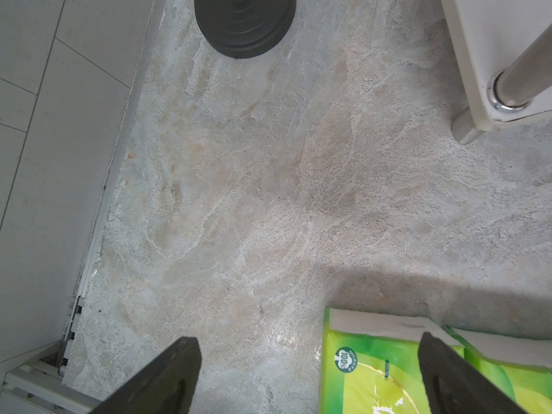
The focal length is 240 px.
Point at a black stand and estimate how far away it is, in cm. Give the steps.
Pixel: (244, 15)
Opposite edges: (196, 21), (291, 21)
Apparent size = 291 − 196 = 95 px
Physical size ≈ 10.2 cm
Depth = focal length × physical size / apparent size = 240 × 10.2 / 95 = 25.8 cm
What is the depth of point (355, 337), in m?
0.170
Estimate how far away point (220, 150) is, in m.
0.259
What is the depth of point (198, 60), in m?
0.270
